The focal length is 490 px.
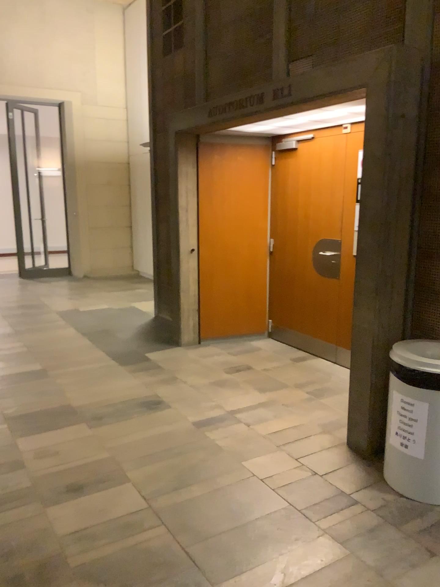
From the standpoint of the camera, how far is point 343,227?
14.0 feet

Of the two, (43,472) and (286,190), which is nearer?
(43,472)

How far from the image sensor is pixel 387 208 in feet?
8.93

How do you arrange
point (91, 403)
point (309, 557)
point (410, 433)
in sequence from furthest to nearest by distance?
point (91, 403)
point (410, 433)
point (309, 557)

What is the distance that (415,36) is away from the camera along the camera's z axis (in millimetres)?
2672

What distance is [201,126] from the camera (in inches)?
168

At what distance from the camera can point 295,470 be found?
2727mm

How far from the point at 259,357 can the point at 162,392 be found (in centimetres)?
117

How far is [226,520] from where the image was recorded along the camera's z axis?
229 centimetres

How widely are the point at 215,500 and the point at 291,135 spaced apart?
3.38 meters

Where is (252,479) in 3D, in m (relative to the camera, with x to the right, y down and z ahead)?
(0.18, 1.03, 2.63)

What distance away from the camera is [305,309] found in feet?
15.9

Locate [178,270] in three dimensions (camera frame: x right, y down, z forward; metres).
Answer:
(-0.41, -0.17, 4.95)

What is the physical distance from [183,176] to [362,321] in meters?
2.59

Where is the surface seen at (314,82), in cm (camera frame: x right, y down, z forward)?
(59, -128, 306)

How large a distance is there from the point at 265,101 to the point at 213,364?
228cm

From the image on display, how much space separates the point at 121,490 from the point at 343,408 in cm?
173

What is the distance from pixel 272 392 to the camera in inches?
151

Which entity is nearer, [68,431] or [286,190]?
[68,431]

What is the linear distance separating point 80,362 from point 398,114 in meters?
3.28

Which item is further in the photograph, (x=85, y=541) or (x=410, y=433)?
(x=410, y=433)

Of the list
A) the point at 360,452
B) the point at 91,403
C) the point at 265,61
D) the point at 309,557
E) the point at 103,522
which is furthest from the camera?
the point at 265,61

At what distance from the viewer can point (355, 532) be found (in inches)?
87.4
